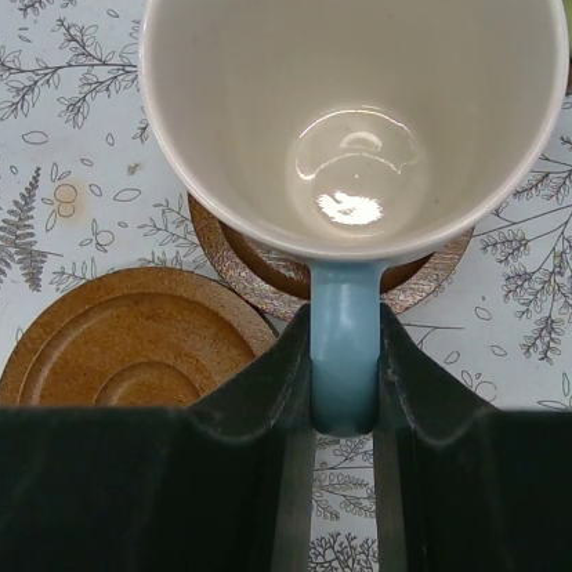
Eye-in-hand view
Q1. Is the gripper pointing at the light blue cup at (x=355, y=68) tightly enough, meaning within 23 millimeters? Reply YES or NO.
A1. NO.

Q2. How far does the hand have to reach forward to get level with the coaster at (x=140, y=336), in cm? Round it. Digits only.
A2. 2

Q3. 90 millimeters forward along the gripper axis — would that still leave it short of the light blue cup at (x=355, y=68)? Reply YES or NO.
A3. NO.

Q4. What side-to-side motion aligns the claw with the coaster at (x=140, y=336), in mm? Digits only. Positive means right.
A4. -76

